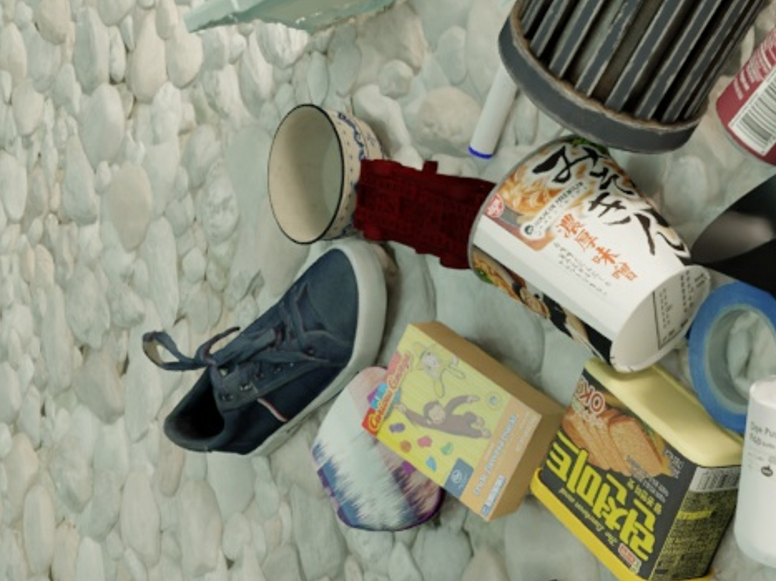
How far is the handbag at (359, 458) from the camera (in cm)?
119.1
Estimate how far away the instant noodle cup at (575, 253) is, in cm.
99.2
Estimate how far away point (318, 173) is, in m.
1.23
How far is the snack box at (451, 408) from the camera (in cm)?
110.9
